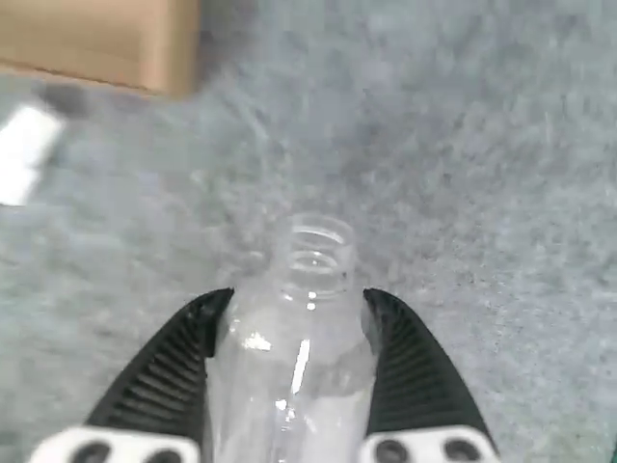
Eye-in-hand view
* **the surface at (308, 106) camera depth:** 18.8 centimetres
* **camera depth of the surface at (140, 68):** 17.6 centimetres
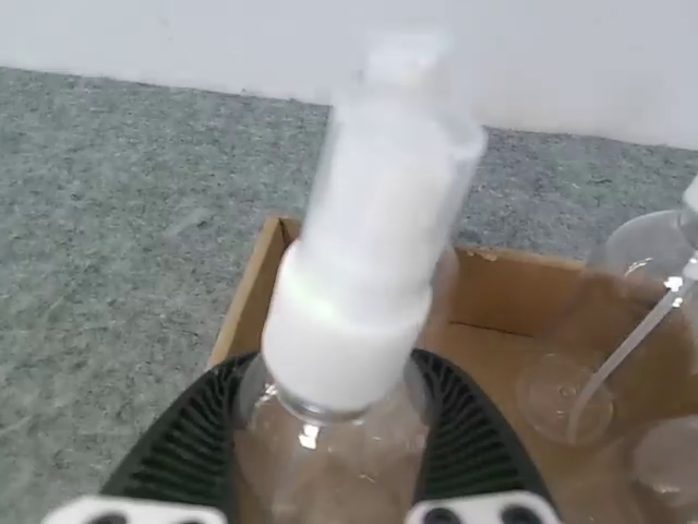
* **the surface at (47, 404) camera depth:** 18.7 centimetres
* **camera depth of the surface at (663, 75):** 27.1 centimetres
